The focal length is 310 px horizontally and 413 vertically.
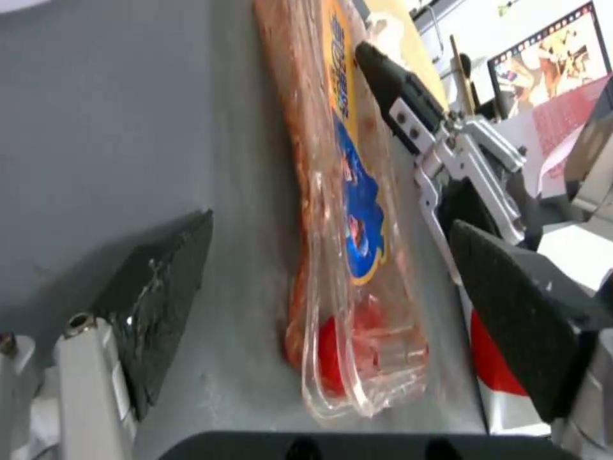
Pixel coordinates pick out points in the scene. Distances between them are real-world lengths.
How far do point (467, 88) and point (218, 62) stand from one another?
65.86 inches

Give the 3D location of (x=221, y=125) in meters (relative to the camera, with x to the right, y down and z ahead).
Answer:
(-0.038, -0.036, 0.139)

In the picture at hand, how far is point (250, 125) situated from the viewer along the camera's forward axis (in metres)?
0.155

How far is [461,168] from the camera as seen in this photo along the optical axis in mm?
163

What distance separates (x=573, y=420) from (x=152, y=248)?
11.6 cm

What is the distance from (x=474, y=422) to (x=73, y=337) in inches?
13.78

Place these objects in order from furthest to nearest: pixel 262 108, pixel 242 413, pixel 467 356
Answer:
1. pixel 467 356
2. pixel 262 108
3. pixel 242 413

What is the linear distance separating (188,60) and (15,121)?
0.067m

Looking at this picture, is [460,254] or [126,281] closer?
[126,281]

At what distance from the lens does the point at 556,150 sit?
320 mm

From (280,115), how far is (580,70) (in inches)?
60.55

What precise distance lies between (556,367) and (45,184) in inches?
5.35

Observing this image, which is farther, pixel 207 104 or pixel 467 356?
pixel 467 356

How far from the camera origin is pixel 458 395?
29.1 centimetres

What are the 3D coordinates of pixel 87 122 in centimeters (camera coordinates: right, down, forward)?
(-6.8, -2.5, 9.5)

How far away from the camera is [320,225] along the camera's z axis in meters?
0.131

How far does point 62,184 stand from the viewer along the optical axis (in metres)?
0.086

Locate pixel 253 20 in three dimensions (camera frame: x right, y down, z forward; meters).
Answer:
(-0.030, -0.092, 0.180)

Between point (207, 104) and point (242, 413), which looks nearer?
point (242, 413)

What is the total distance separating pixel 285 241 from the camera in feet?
0.508

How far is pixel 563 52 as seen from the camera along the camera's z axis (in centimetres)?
120.6

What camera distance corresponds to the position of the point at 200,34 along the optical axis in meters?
0.143

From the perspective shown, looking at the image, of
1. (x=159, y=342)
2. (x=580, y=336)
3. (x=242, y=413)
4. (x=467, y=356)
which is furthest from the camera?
(x=467, y=356)
